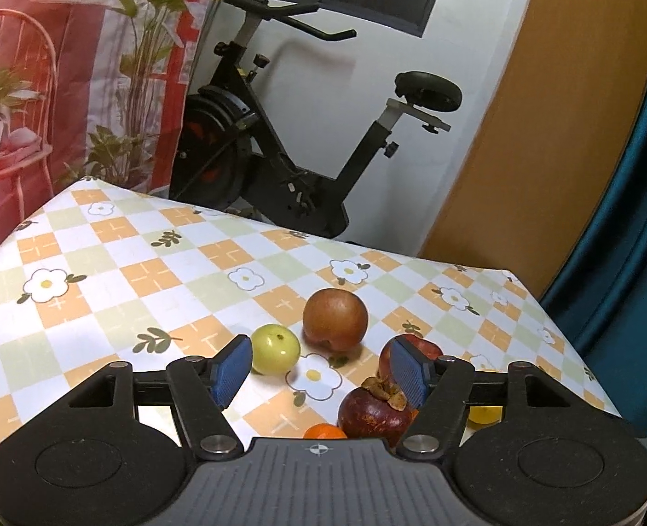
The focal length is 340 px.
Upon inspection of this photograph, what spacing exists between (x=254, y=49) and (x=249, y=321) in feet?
4.211

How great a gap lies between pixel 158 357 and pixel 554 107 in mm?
746

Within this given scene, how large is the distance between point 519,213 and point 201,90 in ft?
3.452

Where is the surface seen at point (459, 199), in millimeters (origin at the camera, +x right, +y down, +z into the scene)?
(278, -129, 661)

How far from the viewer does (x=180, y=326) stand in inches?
11.93

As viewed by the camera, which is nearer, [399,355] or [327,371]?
[399,355]

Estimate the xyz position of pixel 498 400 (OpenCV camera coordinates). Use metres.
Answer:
(0.053, 0.042, 0.089)

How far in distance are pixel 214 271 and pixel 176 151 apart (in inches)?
34.44

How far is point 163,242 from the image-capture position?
1.306 ft

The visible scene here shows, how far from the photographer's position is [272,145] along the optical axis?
1061 millimetres

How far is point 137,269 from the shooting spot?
1.125 feet

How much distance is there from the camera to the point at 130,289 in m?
0.316

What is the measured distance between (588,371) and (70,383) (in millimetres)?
715

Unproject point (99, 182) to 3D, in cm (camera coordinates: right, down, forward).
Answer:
(-36.7, -13.1, 46.9)

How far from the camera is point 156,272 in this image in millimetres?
350

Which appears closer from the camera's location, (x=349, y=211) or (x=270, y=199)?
(x=270, y=199)

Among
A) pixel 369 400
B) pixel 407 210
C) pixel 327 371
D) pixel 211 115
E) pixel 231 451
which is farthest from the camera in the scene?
pixel 407 210

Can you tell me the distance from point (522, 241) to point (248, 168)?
898mm

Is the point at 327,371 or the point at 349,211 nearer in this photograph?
the point at 327,371

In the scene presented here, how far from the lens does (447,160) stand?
3.840 feet

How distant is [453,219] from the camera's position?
26.90 inches

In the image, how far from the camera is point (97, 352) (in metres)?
0.242

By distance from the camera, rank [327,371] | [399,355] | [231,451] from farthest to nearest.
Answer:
[327,371]
[399,355]
[231,451]
